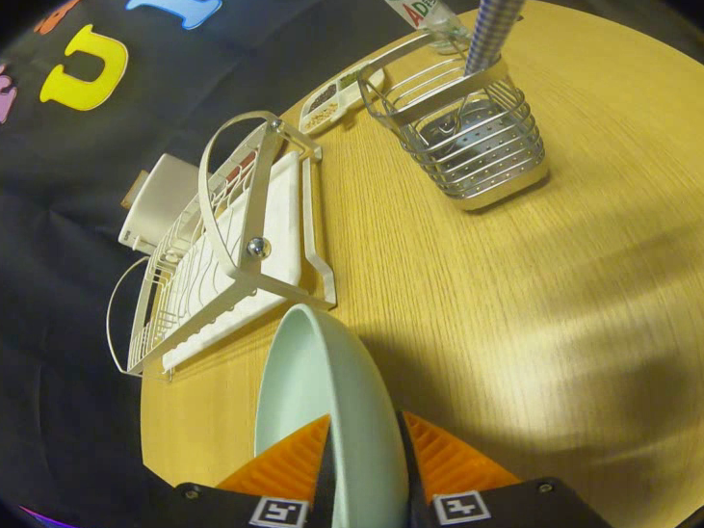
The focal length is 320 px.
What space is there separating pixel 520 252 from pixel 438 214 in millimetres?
72

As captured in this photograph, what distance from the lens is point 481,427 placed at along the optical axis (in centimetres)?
13.2

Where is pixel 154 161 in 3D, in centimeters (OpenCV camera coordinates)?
(-54.4, -33.9, 70.6)

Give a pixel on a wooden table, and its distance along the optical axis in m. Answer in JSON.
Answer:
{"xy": [608, 250], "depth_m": 0.126}

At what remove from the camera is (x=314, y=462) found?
0.085 meters

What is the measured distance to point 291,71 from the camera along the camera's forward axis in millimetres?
580

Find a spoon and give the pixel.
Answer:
[498, 15]

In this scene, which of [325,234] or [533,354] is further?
[325,234]

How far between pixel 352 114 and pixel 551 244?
345mm

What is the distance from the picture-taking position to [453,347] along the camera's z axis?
0.166 metres

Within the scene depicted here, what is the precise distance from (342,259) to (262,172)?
4.35 inches

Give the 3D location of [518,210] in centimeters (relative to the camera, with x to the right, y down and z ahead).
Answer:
(10.2, -4.0, 17.4)

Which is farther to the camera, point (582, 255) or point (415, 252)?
point (415, 252)

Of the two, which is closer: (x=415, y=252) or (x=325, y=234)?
(x=415, y=252)

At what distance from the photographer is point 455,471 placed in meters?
0.075

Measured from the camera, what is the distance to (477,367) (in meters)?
0.151

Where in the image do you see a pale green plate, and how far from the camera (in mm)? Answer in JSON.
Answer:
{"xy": [363, 435], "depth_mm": 84}

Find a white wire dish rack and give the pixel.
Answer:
(222,250)

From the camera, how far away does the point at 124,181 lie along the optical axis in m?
0.727

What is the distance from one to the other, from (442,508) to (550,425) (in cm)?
9.3

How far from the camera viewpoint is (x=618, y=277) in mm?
117

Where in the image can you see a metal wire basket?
(473, 136)
